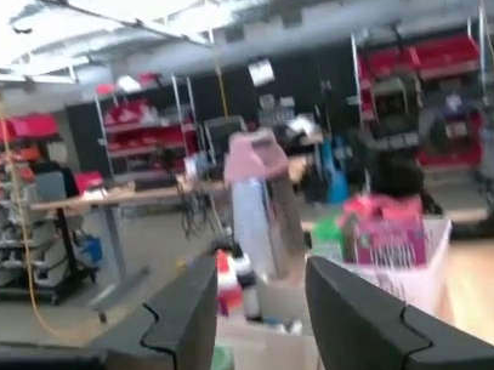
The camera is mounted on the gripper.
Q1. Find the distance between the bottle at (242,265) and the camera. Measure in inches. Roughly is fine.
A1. 19 in

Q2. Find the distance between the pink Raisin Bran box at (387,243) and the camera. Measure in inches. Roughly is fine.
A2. 18 in

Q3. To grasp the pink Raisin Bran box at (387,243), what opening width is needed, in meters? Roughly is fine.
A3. 0.05 m

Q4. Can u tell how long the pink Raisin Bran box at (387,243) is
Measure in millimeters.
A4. 83 mm

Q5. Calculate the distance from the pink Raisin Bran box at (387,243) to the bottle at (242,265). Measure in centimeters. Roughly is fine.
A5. 17 cm

